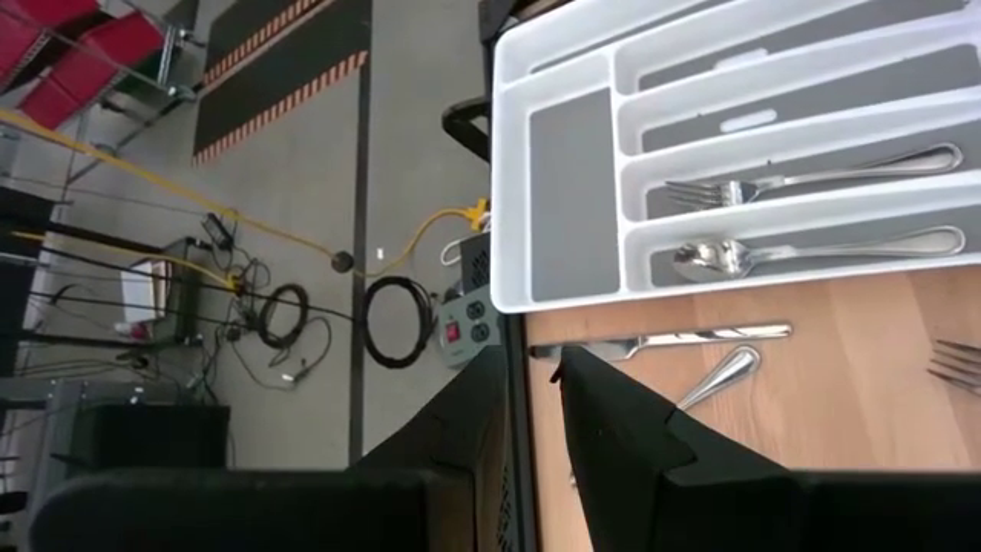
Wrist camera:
What is the distance that the fingertips are from the fork at (741, 192)? (in mm) Answer in a sentence. Answer: The gap from the gripper tips to the fork at (741, 192) is around 358mm.
How far is the knife at (675, 336) beyond where the jaws currently end, along the gripper axis? (in mm) Answer in a sentence. Answer: The forward offset of the knife at (675, 336) from the gripper's fingertips along the approach axis is 273mm.
Find: distance between gripper tips and the spoon at (814, 250). (in mm) Answer in a sentence. Answer: From the fingertips, the distance to the spoon at (814, 250) comes to 344mm.
